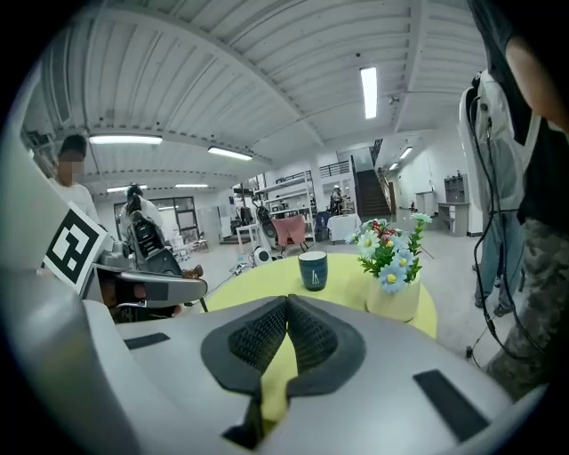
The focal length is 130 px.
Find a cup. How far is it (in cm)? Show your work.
Pixel: (312, 269)
Opposite edges: (300, 271), (327, 271)
Size in pixels = 327 - 300 = 27 px
True size ≈ 7.4 cm
Distance = focal length · true size / size in pixels = 130 · 7.4 / 27 = 35.6 cm
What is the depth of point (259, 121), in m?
2.477
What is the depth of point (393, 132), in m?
2.766
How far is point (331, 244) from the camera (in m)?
3.376
